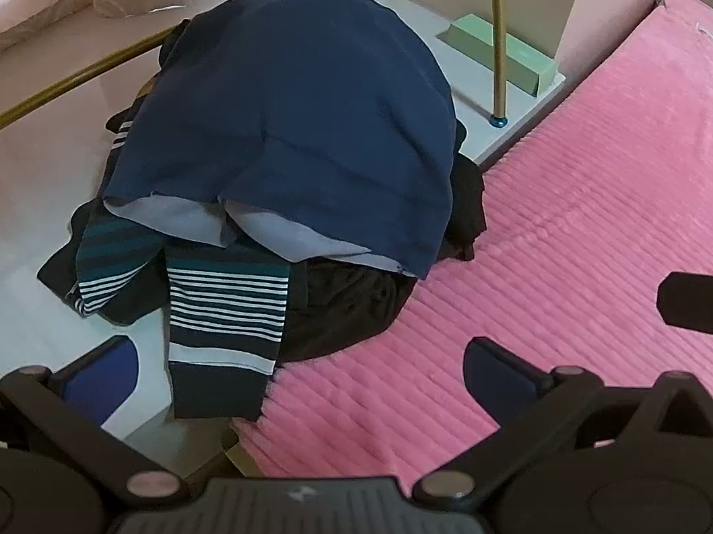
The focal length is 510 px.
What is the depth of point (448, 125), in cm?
47.0
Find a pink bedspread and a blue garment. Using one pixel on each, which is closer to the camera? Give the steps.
Pink bedspread: pixel (693, 153), depth ≈ 60.0 cm
Blue garment: pixel (304, 105), depth ≈ 42.5 cm
Compare the depths: 42.5 < 60.0
Closer to the camera: blue garment
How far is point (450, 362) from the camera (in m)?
0.436
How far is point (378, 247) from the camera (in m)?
0.443
